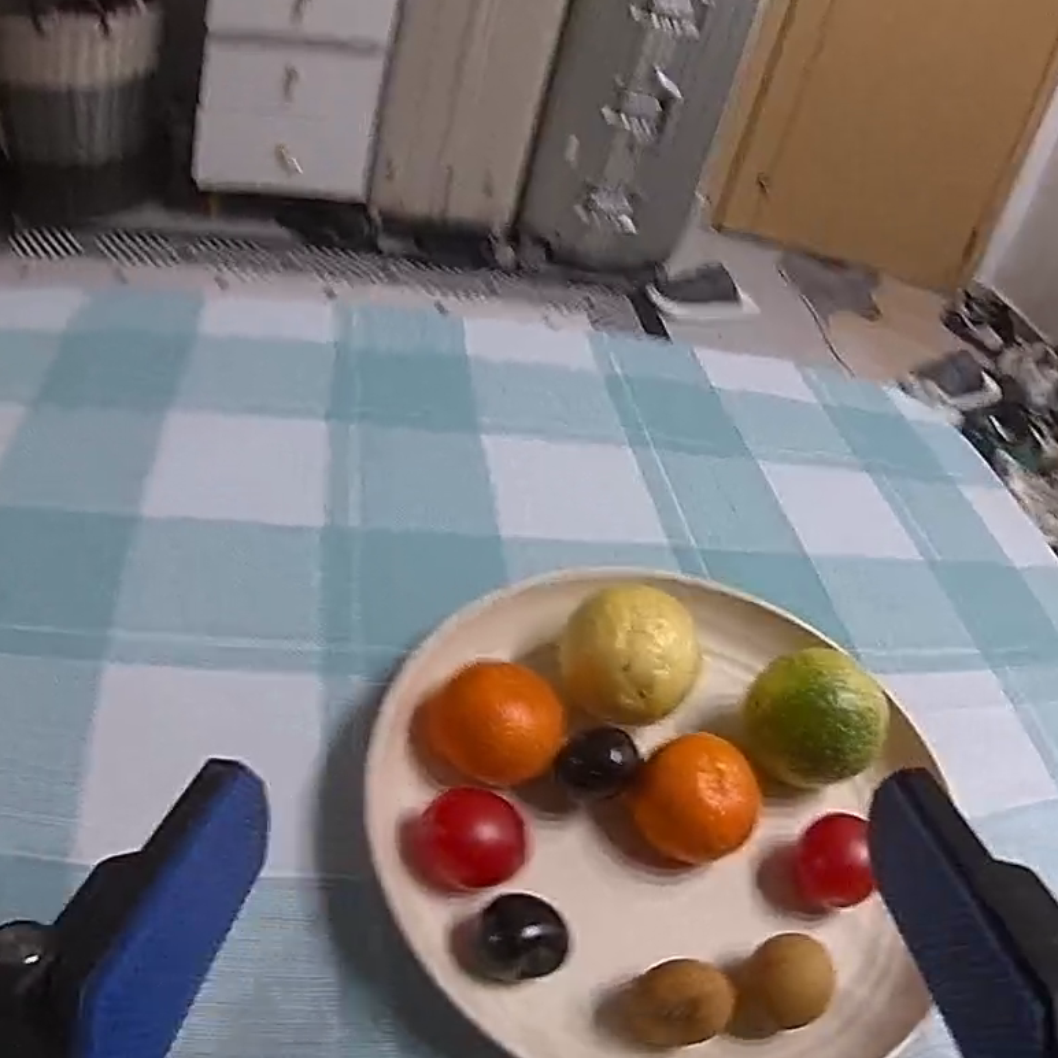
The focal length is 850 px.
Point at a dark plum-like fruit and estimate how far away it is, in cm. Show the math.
Location: (595, 762)
Edges: (563, 786), (634, 742)
Apparent size = sqrt((634 - 563)**2 + (786 - 742)**2) = 84 px
Physical size ~ 2.7 cm
Depth = focal length * physical size / apparent size = 850 * 2.7 / 84 = 27.3 cm
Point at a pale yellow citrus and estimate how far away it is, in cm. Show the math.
Location: (629, 650)
Edges: (556, 666), (700, 642)
Apparent size = sqrt((700 - 556)**2 + (666 - 642)**2) = 146 px
Physical size ~ 5.2 cm
Depth = focal length * physical size / apparent size = 850 * 5.2 / 146 = 30.3 cm
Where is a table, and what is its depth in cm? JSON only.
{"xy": [66, 557], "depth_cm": 30.4}
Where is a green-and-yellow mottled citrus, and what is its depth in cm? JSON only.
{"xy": [814, 716], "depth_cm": 28.5}
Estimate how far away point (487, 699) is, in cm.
26.7
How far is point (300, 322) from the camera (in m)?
0.480
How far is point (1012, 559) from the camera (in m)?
0.493
